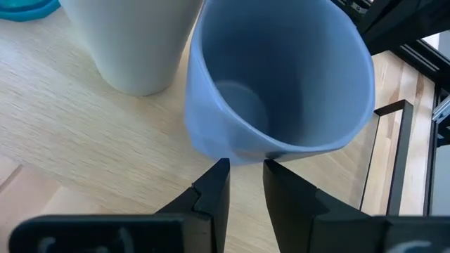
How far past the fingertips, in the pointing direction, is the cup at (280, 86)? 62 mm more.
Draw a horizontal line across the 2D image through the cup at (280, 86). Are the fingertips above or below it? In the 2D image, the fingertips are below the cup at (280, 86).
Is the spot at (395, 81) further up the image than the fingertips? Yes.
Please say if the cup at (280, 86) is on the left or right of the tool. The answer is right.
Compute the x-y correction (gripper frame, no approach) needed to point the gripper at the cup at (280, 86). You'd move 27 mm right and 29 mm up.
